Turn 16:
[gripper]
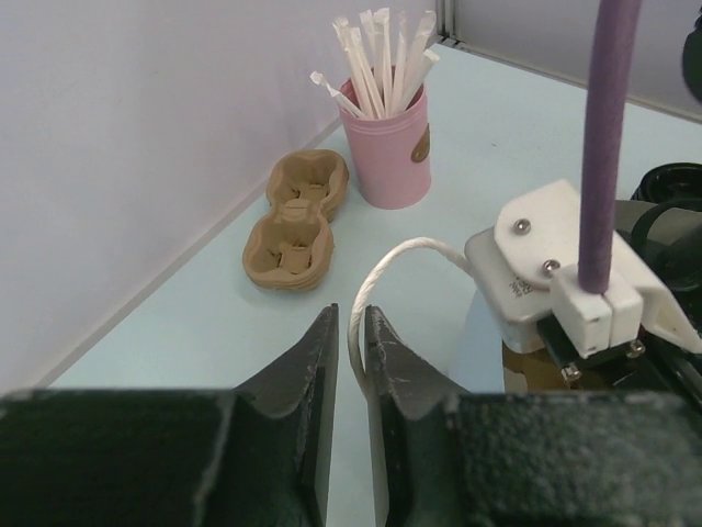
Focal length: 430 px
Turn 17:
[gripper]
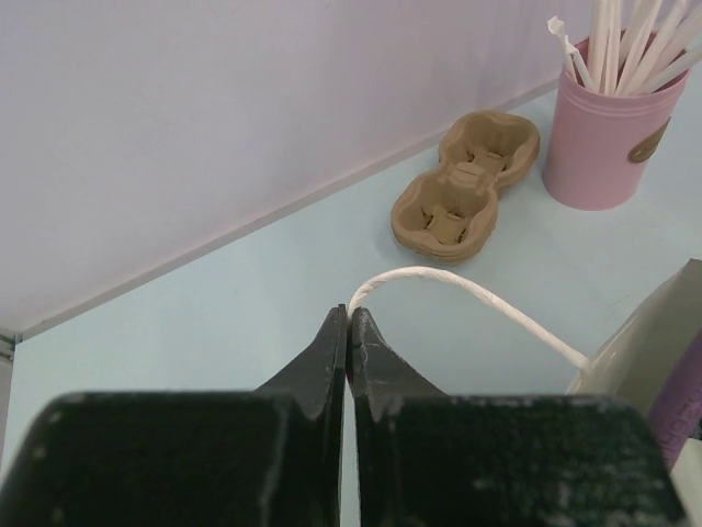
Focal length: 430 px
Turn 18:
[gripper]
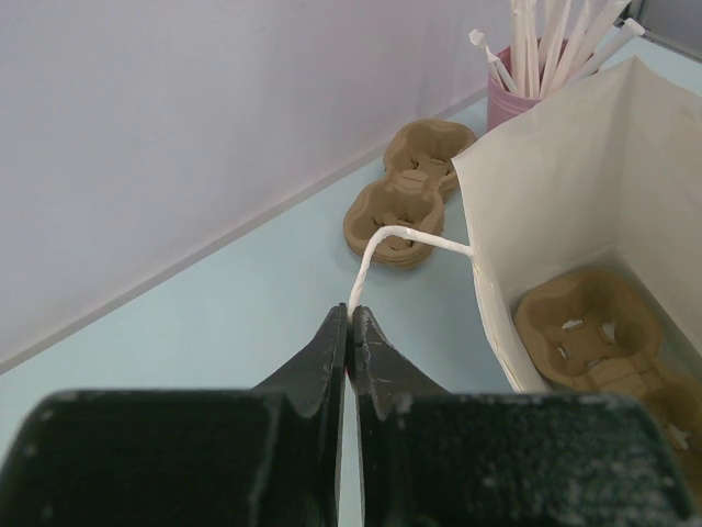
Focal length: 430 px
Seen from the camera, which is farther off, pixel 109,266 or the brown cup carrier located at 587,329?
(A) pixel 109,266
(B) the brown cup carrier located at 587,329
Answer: (A) pixel 109,266
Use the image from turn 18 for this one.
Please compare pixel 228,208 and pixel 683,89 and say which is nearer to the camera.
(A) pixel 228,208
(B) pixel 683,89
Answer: (B) pixel 683,89
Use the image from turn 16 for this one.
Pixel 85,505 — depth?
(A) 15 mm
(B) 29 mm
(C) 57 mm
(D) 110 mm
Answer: (B) 29 mm
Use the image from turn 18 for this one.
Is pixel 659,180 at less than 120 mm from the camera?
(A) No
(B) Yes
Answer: (A) No
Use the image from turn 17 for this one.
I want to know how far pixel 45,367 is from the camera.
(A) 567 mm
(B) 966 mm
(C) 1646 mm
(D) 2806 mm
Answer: (A) 567 mm
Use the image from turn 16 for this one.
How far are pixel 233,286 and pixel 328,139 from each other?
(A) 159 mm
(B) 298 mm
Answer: (B) 298 mm
